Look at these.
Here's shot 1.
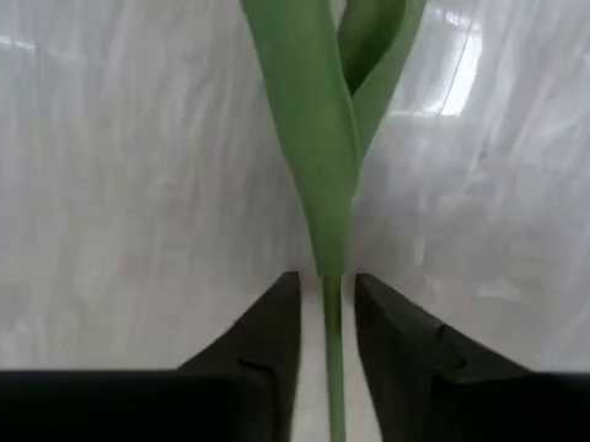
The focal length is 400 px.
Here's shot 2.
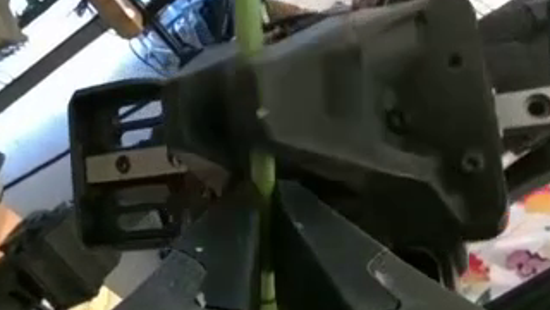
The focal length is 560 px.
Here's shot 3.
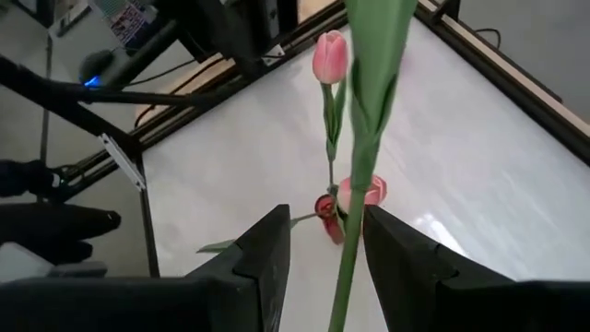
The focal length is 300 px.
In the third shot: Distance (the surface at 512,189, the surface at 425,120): 18 cm
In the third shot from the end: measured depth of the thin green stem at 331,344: 12 cm
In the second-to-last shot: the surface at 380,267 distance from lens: 7 cm
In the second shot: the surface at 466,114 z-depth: 15 cm
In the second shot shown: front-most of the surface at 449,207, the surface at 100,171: the surface at 449,207
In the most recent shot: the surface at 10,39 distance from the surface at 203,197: 501 cm
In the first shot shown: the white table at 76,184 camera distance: 11 cm
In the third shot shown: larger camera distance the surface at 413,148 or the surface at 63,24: the surface at 63,24
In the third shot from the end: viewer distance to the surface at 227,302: 12 cm
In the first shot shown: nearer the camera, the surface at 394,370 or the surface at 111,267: the surface at 394,370
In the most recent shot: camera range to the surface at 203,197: 64 cm
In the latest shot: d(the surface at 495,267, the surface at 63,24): 155 cm
